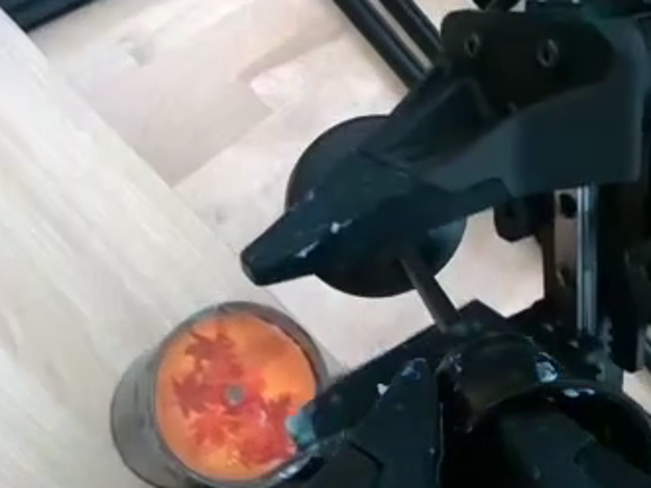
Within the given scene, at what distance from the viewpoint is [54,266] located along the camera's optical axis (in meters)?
0.33

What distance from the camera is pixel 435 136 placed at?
0.453 feet

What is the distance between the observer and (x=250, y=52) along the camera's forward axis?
600mm

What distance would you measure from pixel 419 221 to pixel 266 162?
1.504 ft

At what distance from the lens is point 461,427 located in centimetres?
8.6

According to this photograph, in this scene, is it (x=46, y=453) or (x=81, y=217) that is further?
(x=81, y=217)

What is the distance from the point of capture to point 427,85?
0.15m

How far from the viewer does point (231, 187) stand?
0.55 meters

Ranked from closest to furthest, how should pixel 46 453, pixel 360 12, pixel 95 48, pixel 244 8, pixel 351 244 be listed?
pixel 351 244 → pixel 46 453 → pixel 95 48 → pixel 244 8 → pixel 360 12

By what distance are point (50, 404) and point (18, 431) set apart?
17 millimetres

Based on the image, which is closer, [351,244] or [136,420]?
[351,244]

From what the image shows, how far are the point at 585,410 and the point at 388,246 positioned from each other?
0.159 ft

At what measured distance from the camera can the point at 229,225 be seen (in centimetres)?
53.3

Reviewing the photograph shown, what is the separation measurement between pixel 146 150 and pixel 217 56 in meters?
0.12

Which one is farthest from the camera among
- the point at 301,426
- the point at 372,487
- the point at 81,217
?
the point at 81,217

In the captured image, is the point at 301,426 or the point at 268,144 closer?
the point at 301,426

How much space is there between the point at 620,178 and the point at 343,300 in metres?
0.44

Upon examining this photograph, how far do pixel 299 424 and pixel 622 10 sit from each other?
0.11 m

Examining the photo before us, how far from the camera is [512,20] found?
0.13 meters

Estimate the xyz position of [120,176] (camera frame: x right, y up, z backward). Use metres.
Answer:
(-0.109, 0.036, -0.355)

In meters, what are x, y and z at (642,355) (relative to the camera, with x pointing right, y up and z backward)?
(0.081, -0.029, -0.156)

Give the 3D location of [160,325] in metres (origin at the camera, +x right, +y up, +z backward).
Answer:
(-0.085, -0.043, -0.337)

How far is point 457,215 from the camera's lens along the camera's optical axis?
0.12 metres
